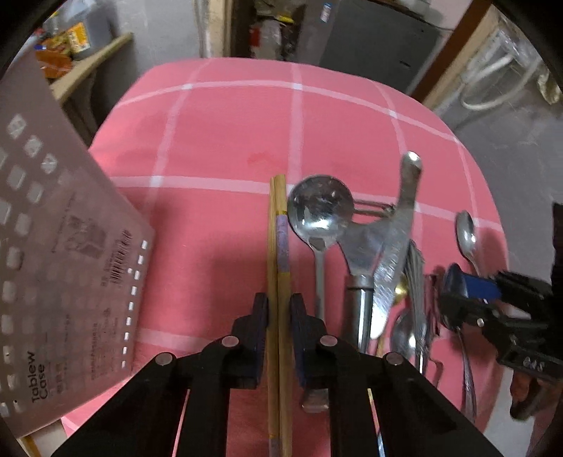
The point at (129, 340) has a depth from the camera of 10.4 cm.
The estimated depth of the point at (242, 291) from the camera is 12.9 cm.
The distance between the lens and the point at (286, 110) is 15.5 cm.
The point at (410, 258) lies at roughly 13.9 cm from the camera.
